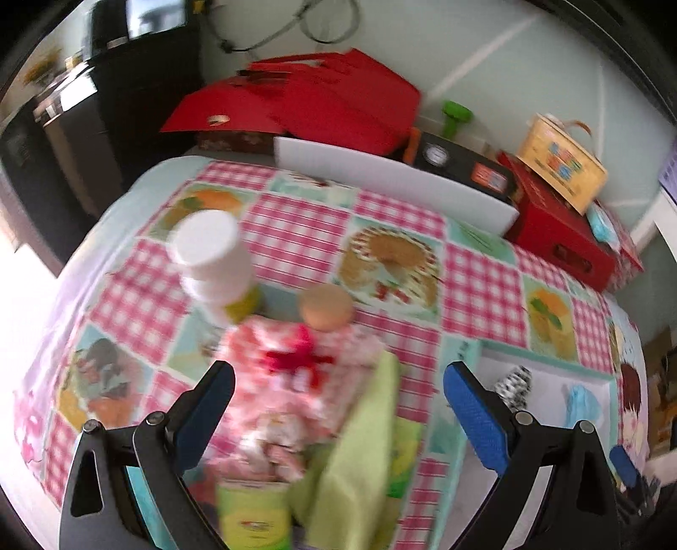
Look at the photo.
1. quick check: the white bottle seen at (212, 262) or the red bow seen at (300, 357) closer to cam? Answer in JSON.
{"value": "white bottle"}
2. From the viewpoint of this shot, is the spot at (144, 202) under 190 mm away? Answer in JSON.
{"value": false}
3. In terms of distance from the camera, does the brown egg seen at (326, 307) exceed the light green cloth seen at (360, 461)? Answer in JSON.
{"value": true}
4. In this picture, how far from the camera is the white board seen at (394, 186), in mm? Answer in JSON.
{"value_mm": 370}
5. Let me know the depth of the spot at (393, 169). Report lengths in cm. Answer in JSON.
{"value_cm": 35.1}
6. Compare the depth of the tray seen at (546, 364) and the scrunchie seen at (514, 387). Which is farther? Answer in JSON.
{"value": "tray"}
